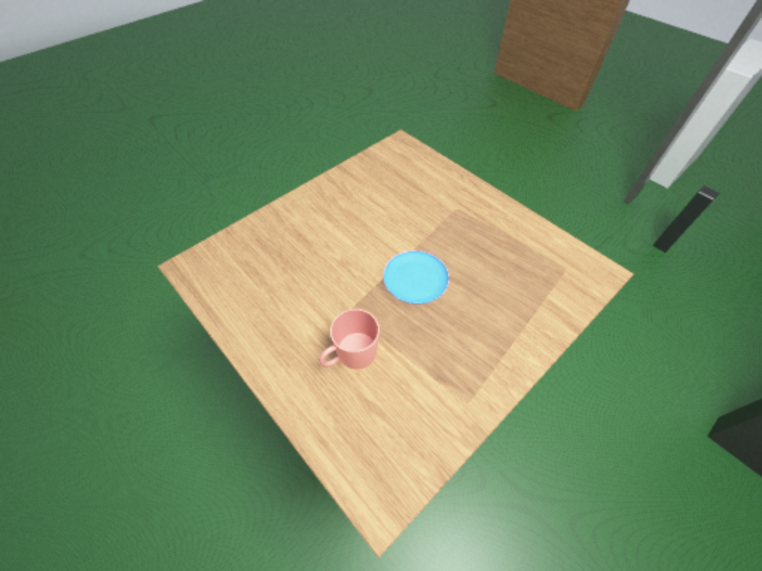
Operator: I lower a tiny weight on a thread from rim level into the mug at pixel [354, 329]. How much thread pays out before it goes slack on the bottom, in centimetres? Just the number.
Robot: 8.8
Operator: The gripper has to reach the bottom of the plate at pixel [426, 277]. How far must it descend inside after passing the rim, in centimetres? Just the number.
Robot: 1.5
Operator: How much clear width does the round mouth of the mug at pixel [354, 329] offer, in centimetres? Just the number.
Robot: 9.1
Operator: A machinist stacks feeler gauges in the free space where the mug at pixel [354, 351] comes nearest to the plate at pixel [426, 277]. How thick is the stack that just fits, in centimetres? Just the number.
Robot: 11.0
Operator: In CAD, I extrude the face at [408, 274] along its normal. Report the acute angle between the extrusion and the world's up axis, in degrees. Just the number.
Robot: 0
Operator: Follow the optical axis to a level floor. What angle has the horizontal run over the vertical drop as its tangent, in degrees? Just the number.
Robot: 35
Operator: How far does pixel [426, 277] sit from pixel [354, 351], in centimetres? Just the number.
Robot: 30.3
